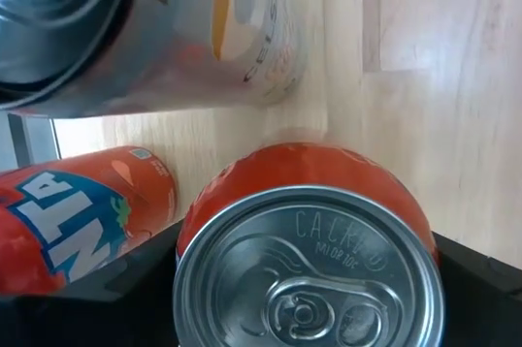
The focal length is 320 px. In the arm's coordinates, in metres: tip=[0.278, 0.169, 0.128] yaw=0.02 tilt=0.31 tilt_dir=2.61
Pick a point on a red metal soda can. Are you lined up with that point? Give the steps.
Red metal soda can: pixel (308, 260)
Spot straight below the gripper: (295, 230)
Gap right in the image ≈ 0.009 m
Gap up in the image ≈ 0.007 m (measured in the arm's xy plane; from this camera angle, the point appears below the landing spot)
Image right, in the arm's axes = (cos(yaw), sin(yaw)) = (cos(0.02), sin(0.02)) = (1.000, 0.020)
Image up, in the arm's axes = (-sin(yaw), cos(yaw)) = (-0.020, 1.000)
Move = gap right * image right + gap up * image up = 0.009 * (1.000, 0.020) + 0.007 * (-0.020, 1.000) = (0.009, 0.007) m
Target = tip + move = (0.278, 0.169) + (0.009, 0.007) = (0.287, 0.176) m
Distance to move = sqrt(0.009^2 + 0.007^2) = 0.011 m
Lined up (within 0.02 m)? 0.011 < 0.02, so yes
